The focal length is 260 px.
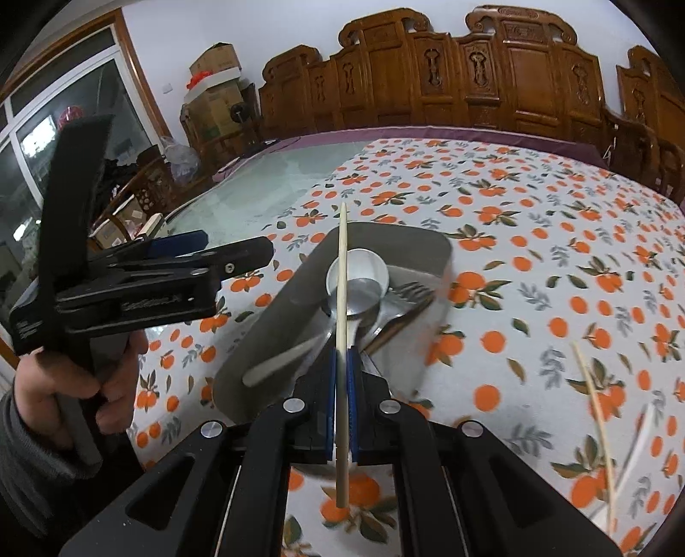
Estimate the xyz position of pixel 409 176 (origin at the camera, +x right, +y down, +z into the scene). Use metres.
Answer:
(0.120, -0.198, 0.423)

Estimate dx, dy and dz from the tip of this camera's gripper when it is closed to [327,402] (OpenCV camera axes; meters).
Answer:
(-0.005, 0.001, -0.047)

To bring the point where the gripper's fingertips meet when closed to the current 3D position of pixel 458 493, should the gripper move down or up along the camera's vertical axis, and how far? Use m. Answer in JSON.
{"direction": "down", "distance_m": 0.020}

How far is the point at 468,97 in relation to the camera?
838mm

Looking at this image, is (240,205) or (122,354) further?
(240,205)

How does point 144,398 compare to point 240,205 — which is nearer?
point 144,398

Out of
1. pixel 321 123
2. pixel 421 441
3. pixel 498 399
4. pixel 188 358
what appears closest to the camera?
pixel 421 441

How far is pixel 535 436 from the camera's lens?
0.409ft

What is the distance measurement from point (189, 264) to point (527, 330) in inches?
9.58

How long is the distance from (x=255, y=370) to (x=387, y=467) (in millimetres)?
124

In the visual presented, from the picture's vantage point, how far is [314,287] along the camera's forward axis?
25.3 centimetres

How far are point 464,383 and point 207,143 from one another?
6.329ft

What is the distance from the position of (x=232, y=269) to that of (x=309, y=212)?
0.313 meters

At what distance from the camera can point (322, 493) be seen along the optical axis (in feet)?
0.471

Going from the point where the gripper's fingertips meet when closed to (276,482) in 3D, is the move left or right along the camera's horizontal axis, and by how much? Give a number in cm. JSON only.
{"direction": "left", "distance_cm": 1.6}

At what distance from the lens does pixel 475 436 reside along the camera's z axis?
0.201 feet

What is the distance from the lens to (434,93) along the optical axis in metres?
0.921

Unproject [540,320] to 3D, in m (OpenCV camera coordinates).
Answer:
(0.175, 0.027, 0.182)

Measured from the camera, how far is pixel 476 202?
1.052 ft

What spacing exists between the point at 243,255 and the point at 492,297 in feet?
0.689

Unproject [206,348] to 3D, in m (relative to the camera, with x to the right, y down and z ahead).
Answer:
(-0.155, 0.068, 0.271)

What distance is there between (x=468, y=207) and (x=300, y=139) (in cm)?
142.4

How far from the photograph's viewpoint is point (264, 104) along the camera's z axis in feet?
5.001

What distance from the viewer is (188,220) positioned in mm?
636

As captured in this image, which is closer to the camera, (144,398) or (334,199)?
(144,398)

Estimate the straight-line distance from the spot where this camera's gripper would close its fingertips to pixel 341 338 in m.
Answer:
0.012

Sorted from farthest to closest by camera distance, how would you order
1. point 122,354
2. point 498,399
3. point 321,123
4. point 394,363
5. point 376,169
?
1. point 321,123
2. point 376,169
3. point 394,363
4. point 498,399
5. point 122,354
